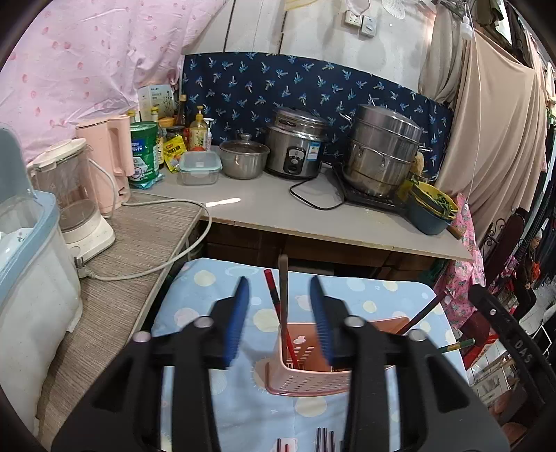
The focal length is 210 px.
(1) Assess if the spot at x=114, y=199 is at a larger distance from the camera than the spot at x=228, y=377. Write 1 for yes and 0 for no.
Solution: 1
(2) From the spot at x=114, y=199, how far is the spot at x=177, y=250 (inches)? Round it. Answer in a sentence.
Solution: Measured in 3D, the distance from the spot at x=114, y=199 to the spot at x=177, y=250 is 9 inches.
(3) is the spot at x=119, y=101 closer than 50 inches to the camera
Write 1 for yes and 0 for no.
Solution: 1
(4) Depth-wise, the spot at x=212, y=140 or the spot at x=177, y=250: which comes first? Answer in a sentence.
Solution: Comparing how far the spot at x=212, y=140 and the spot at x=177, y=250 are from the camera, the nearer is the spot at x=177, y=250.
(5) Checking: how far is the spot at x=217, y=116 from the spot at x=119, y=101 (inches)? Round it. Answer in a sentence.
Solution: The straight-line distance between the spot at x=217, y=116 and the spot at x=119, y=101 is 22 inches.
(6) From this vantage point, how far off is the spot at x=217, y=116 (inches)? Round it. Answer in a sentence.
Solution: From the viewpoint of this photo, the spot at x=217, y=116 is 38 inches away.
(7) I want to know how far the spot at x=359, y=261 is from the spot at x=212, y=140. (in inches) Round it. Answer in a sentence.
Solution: A straight line from the spot at x=359, y=261 to the spot at x=212, y=140 would be 36 inches long.
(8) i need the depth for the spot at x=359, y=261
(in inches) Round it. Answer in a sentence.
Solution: From the lens, the spot at x=359, y=261 is about 30 inches away.
